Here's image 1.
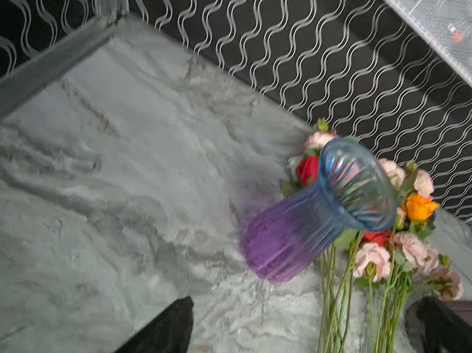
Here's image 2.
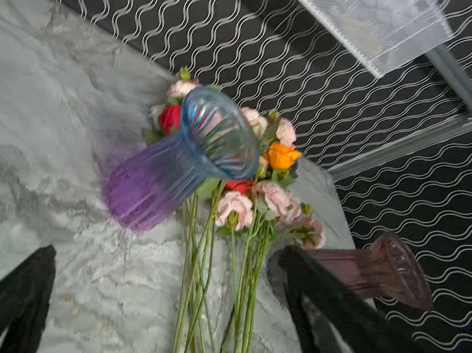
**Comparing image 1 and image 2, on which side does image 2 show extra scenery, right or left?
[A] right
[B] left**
A

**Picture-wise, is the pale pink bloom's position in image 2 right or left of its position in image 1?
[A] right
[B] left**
B

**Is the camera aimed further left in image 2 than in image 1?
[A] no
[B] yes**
A

